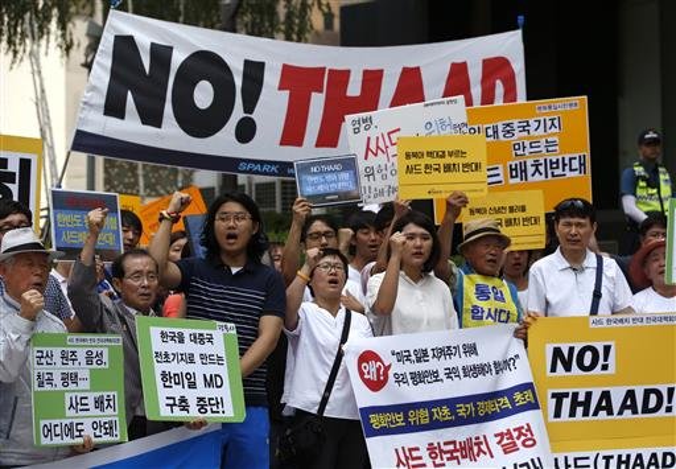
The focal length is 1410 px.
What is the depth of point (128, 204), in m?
11.891
